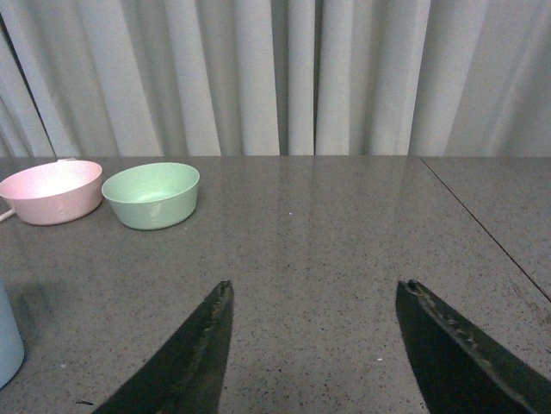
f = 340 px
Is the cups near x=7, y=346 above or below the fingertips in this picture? below
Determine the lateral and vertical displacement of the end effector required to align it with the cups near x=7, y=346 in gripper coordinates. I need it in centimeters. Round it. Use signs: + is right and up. (-19, -13)
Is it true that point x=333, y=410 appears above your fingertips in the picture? no
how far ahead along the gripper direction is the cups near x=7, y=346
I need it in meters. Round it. 0.08
